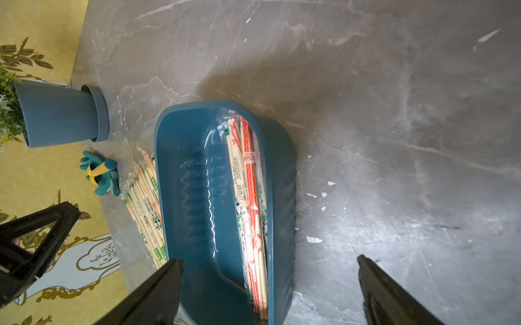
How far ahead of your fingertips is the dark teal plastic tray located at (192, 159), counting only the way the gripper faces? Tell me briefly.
Something like 16.0 centimeters.

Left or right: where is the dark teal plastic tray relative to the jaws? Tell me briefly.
Left, I think.

